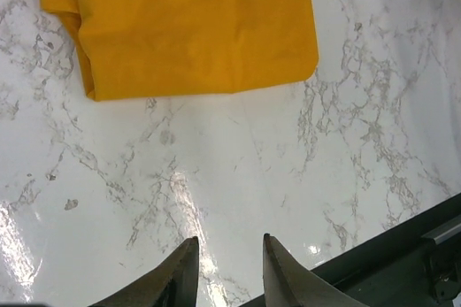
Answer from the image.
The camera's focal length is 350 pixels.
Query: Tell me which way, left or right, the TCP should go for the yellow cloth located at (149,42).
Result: I'm going with left.
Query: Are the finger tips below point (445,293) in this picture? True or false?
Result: False.
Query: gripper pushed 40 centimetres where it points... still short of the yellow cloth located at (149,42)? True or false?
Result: False
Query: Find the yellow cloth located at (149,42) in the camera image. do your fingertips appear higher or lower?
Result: In the camera image, the fingertips appear lower than the yellow cloth located at (149,42).
